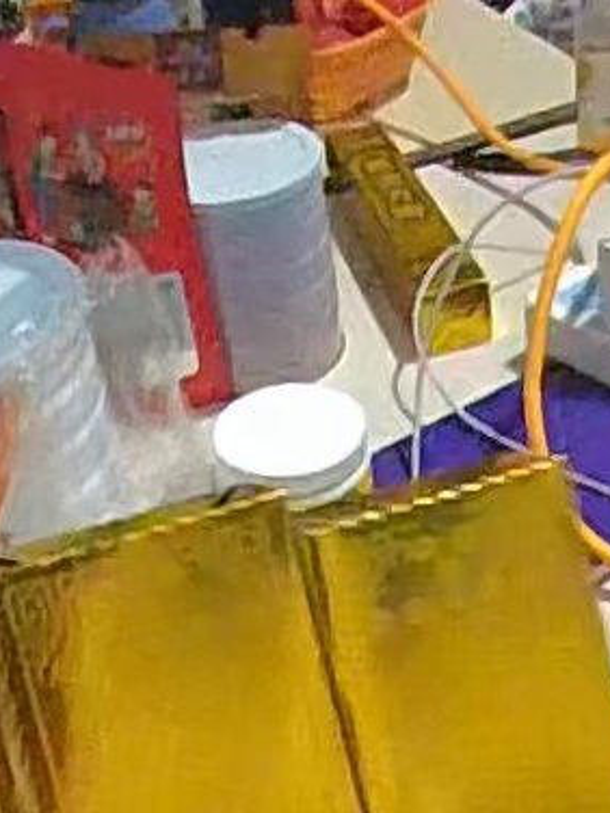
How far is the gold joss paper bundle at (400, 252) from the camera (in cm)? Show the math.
Edge pixels: (339, 127), (459, 351)
Physical size: about 16.4 cm
Size in the image = sqrt((459 - 339)^2 + (351 - 127)^2) = 254 px
Focal length: about 1400 px
Depth = focal length * physical size / size in the image = 1400 * 16.4 / 254 = 90.4 cm
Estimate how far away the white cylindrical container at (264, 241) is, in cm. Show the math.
Edge pixels: (250, 126), (285, 382)
Physical size: about 14.9 cm
Size in the image = sqrt((285 - 250)^2 + (382 - 126)^2) = 258 px
Depth = focal length * physical size / size in the image = 1400 * 14.9 / 258 = 80.9 cm
